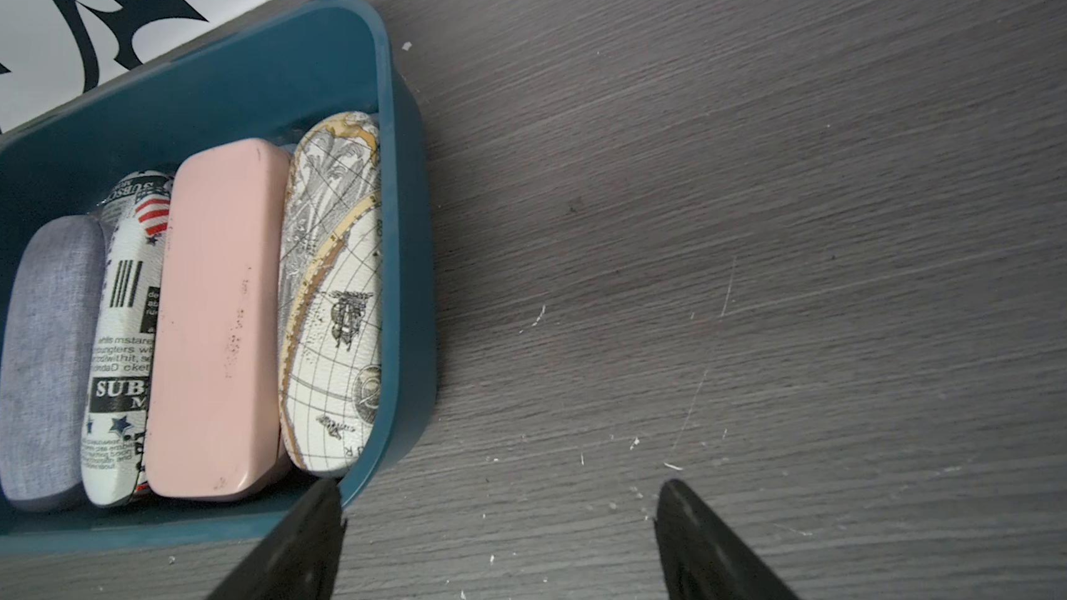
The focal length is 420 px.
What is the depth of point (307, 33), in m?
0.243
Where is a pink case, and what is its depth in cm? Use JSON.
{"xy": [213, 439], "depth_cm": 18.9}
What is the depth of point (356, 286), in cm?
18.1
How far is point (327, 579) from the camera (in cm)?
8.6
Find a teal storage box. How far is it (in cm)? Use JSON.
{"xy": [305, 67], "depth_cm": 26.2}
